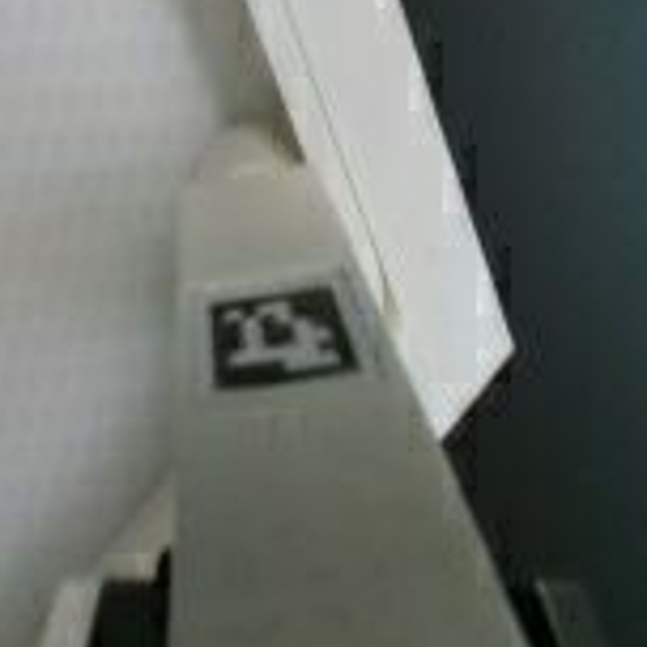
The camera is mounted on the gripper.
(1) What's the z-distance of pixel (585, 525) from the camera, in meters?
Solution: 0.218
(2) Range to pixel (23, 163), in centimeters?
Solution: 16.4
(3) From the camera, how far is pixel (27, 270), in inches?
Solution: 6.7
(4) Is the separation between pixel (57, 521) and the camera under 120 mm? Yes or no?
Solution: No
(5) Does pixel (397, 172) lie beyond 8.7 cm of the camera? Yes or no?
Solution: Yes
